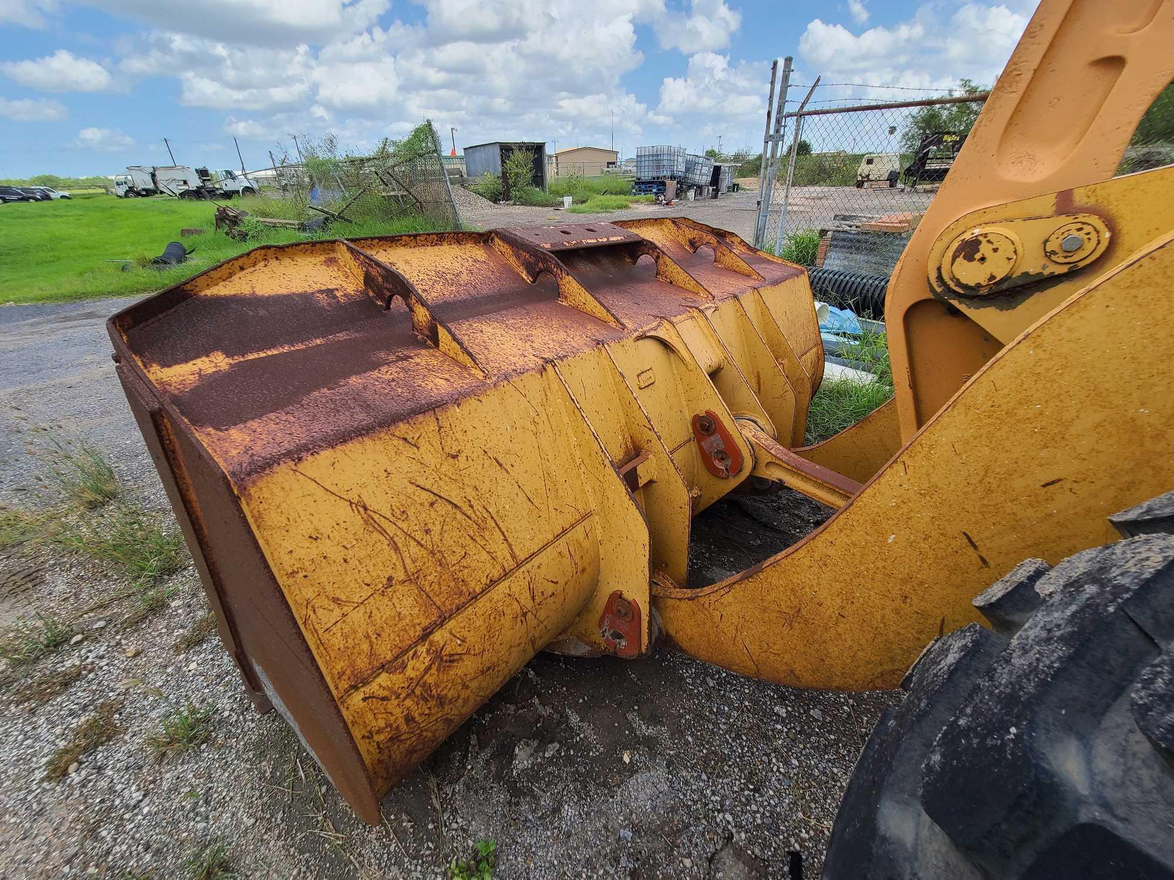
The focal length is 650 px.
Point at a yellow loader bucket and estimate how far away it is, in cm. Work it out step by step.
Location: (455, 454)
Endpoints: (191, 548), (813, 325)
Apparent size = sqrt((813 - 191)^2 + (548 - 325)^2) = 661 px
Physical size ≈ 239.0 cm
Distance from the camera = focal length * physical size / apparent size = 650 * 239.0 / 661 = 235.0 cm
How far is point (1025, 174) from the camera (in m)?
2.20
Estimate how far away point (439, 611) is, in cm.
222.7
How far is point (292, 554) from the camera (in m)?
2.02
